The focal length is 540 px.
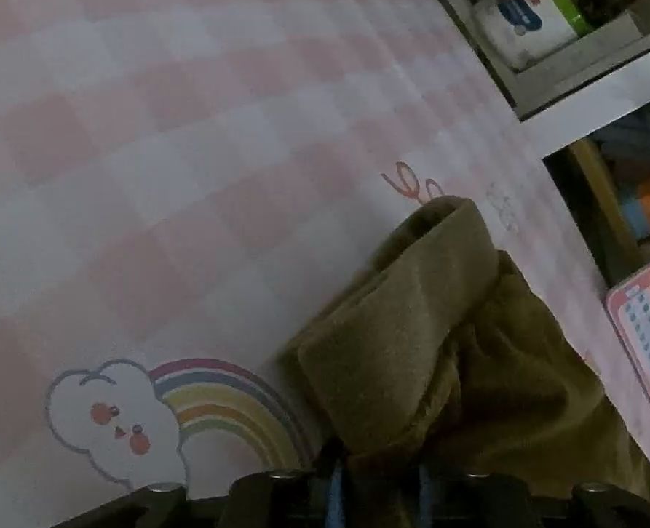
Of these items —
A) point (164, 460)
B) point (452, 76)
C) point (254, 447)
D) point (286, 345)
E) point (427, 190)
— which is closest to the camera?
point (164, 460)

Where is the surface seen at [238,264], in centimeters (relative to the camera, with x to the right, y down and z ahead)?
(-2.6, 0.0, 16.5)

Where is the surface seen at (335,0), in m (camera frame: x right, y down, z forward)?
(0.003, -0.155, 0.294)

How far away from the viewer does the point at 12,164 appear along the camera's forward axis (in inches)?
4.79

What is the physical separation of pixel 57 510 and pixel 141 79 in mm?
130

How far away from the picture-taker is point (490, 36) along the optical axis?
50.0 cm

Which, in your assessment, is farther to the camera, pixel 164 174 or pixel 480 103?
pixel 480 103

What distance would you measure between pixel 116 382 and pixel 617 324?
44.6 centimetres

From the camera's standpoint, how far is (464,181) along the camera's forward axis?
0.314 m

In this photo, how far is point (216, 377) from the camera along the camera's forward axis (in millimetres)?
143

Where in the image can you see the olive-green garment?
[437, 356]

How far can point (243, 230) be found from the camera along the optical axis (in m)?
0.172

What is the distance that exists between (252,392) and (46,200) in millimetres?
77

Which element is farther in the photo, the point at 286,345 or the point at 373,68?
the point at 373,68

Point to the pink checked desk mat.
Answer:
(89,144)

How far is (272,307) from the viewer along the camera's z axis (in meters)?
0.168

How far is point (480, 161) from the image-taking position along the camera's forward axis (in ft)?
1.147

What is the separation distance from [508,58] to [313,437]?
0.471 metres

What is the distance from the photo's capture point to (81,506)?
10.2cm
